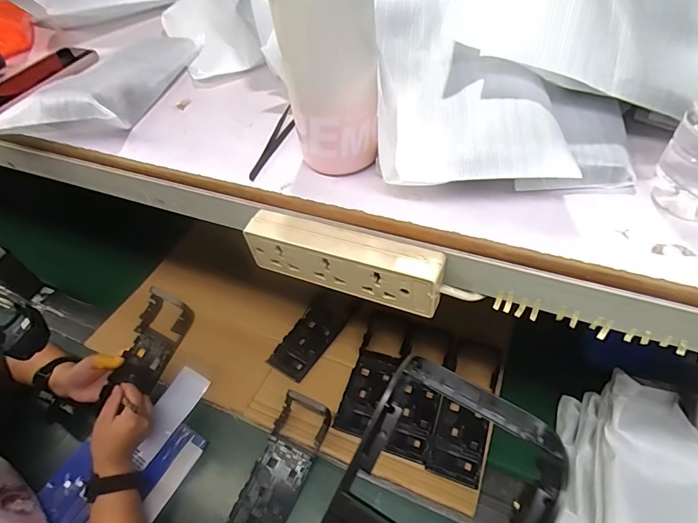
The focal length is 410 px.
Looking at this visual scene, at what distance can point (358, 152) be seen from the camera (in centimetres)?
35.1

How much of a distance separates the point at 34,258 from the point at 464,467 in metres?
0.969

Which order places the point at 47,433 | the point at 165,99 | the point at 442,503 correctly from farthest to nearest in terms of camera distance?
the point at 47,433 → the point at 442,503 → the point at 165,99

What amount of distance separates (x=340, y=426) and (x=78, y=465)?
46.0 centimetres

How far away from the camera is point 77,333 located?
0.945m

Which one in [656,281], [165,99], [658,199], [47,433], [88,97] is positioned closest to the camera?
[656,281]

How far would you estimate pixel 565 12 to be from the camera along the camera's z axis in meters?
0.325

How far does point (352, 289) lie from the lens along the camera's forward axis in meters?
0.356

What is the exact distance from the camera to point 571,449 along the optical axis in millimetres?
584

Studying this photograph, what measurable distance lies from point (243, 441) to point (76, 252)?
0.605m

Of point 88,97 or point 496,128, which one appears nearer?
point 496,128

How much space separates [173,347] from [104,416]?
13.9cm

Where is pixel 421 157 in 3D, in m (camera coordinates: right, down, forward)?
(0.054, -0.078, 0.311)

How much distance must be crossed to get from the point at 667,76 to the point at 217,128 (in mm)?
412

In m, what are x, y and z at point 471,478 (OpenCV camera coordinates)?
(0.178, 0.315, 0.599)

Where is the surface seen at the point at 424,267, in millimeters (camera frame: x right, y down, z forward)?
(57, 5, 310)

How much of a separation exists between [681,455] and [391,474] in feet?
1.165

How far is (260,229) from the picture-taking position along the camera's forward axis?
362mm

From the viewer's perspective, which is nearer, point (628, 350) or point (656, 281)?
point (656, 281)

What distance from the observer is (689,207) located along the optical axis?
0.294m

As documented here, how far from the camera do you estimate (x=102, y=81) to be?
0.445 m

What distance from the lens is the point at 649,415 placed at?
0.487 metres

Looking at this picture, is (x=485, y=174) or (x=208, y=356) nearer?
(x=485, y=174)
